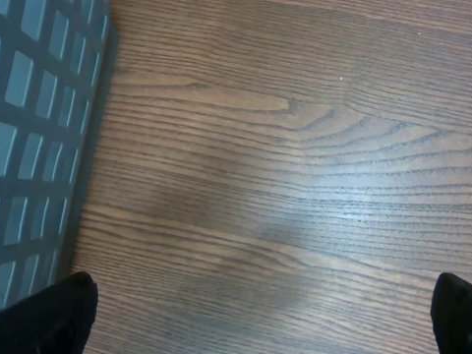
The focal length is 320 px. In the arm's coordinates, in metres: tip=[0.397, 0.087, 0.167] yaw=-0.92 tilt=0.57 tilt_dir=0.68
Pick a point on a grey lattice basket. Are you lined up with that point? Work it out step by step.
Grey lattice basket: at (29, 48)
Spot straight below the gripper: (262, 242)
Error right in the picture: about -0.120 m
Error up in the picture: about 0.106 m
Picture right, in the arm's axes = (cos(yaw), sin(yaw)) = (cos(-0.92), sin(-0.92)) = (0.606, -0.796)
Picture up, in the arm's axes = (-sin(yaw), cos(yaw)) = (0.796, 0.606)
Move = error right * picture right + error up * picture up = -0.120 * (0.606, -0.796) + 0.106 * (0.796, 0.606) = (0.012, 0.160) m
Target = tip + move = (0.397, 0.087) + (0.012, 0.160) = (0.409, 0.247) m
Distance to move = sqrt(0.012^2 + 0.160^2) = 0.160 m
Lined up (within 0.02 m)? 0.160 >= 0.02, so no
